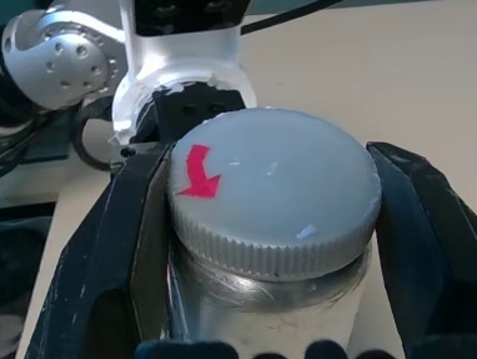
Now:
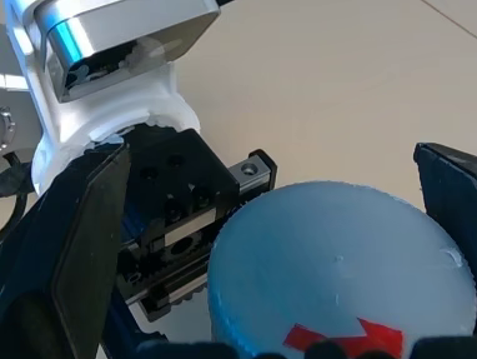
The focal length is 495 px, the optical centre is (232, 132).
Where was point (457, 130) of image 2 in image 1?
out of view
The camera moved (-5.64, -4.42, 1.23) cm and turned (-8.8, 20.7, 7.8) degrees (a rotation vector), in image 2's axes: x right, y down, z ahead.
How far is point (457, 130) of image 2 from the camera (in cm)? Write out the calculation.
Same point in image 1: out of view, so can't triangulate
Depth by eye: about 34.6 cm
